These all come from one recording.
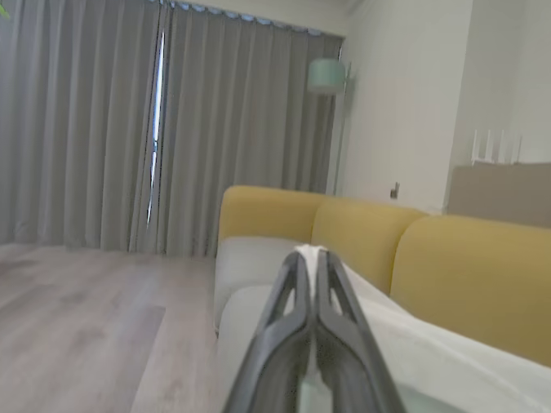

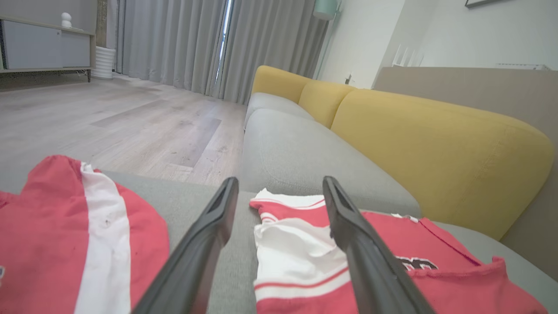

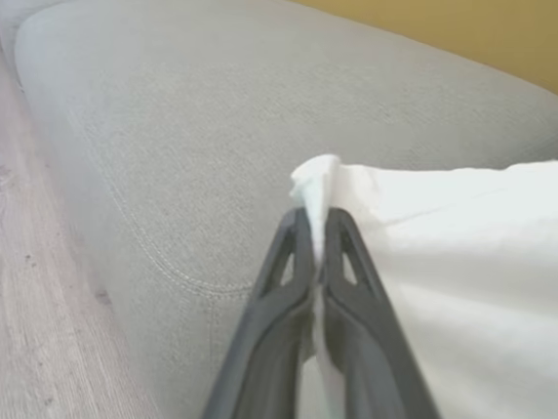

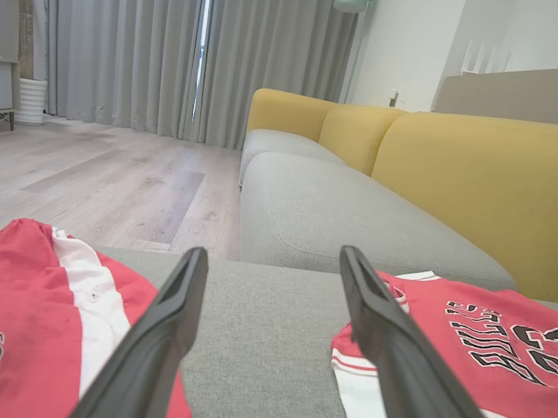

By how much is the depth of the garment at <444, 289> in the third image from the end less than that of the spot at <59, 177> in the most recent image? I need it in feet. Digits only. 4.6
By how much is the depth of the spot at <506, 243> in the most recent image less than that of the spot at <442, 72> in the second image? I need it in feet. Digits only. 1.1
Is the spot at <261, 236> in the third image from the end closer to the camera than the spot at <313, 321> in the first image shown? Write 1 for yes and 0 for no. 0
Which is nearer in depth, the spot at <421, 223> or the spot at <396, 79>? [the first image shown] spot at <421, 223>
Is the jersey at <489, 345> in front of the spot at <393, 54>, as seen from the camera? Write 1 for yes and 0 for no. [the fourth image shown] 1
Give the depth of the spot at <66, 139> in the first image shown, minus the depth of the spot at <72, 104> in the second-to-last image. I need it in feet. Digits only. 8.4
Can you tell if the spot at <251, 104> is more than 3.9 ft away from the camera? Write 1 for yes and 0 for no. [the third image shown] 0
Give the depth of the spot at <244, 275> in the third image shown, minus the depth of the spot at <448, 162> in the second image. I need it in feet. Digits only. -1.0
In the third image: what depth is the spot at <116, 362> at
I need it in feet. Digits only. 2.4
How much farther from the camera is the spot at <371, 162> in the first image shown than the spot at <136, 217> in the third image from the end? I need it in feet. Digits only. 7.8
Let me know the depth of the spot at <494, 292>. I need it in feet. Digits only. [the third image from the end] 0.9
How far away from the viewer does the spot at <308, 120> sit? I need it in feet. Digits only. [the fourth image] 9.1
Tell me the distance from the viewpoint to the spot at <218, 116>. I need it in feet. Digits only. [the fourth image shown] 11.6
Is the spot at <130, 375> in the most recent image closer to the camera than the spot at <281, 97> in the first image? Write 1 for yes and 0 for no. 1
